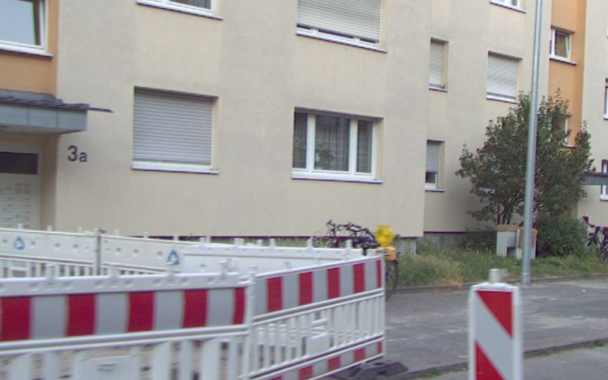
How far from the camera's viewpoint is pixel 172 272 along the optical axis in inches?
311

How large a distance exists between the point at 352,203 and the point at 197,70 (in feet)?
14.7

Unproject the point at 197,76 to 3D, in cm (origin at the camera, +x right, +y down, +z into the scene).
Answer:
(-196, -198, 1326)

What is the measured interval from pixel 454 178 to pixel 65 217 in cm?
1279

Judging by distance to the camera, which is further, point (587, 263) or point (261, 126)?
point (587, 263)

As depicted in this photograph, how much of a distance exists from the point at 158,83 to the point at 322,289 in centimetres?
778

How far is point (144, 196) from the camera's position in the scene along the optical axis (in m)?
12.6

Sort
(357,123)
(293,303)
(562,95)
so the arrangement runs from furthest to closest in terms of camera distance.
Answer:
(562,95), (357,123), (293,303)

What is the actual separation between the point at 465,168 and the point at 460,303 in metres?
9.23

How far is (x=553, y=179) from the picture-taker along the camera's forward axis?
19604 millimetres

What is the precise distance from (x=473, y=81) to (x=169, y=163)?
1178 centimetres

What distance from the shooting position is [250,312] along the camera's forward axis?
499cm

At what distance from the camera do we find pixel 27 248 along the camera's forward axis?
8516 millimetres

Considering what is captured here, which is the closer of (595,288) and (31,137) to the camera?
(31,137)

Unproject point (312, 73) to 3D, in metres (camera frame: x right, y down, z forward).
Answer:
(0.15, -2.26, 14.94)

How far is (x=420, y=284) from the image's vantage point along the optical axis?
13.1 meters

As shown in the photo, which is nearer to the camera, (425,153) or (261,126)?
(261,126)

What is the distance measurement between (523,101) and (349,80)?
7.49 metres

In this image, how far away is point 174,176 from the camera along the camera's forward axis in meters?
13.0

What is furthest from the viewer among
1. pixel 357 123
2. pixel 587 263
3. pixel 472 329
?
pixel 587 263

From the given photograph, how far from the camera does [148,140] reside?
12.9 meters

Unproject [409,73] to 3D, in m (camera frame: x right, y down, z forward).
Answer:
(2.33, -2.49, 16.68)

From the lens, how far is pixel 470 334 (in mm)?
8855
